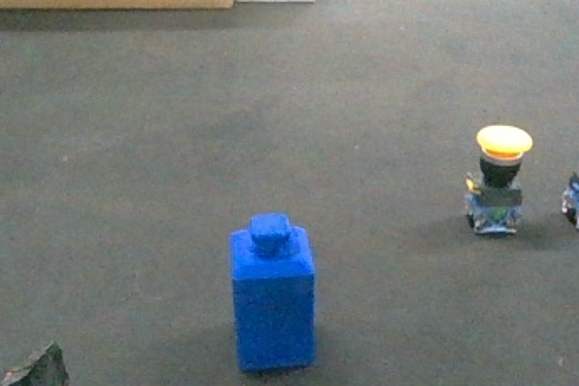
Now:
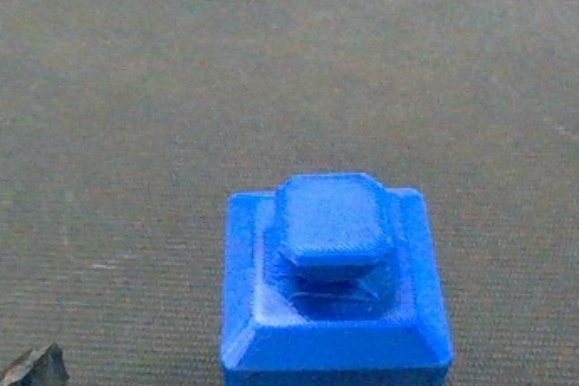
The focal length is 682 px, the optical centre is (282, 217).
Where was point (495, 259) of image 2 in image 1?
[353, 285]
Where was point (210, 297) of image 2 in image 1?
[215, 307]
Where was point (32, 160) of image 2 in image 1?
[113, 257]
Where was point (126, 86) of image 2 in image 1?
[158, 223]
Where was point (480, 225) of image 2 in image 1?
[346, 273]
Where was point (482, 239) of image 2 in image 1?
[347, 278]
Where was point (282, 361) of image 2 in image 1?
[254, 277]
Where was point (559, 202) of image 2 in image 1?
[386, 262]
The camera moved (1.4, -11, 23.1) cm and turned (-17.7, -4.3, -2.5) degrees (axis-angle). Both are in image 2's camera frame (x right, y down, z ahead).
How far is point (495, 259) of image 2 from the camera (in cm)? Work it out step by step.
Match in image 1: (353, 285)
Lens distortion: small
Corrected for the turn = (353, 285) rotated by (17.7, 4.3, 2.5) degrees = (409, 76)
Parallax in y = 76 - 259 = -183 px
Pixels from centre = 76 - 217 = -141 px
Depth = (focal length * move down - pixels from centre * move ahead) / parallax = (682 * (-11) - (-141) * 23.1) / (-183) = (-7502 - (-3257.1)) / (-183) = -4244.9 / (-183) = 23.2 cm
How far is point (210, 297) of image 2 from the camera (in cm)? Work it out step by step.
Match in image 1: (215, 307)
Lens distortion: small
Corrected for the turn = (215, 307) rotated by (17.7, 4.3, 2.5) degrees = (267, 93)
Parallax in y = 93 - 297 = -204 px
Pixels from centre = 93 - 217 = -124 px
Depth = (focal length * move down - pixels from centre * move ahead) / parallax = (682 * (-11) - (-124) * 23.1) / (-204) = (-7502 - (-2864.4)) / (-204) = -4637.6 / (-204) = 22.7 cm
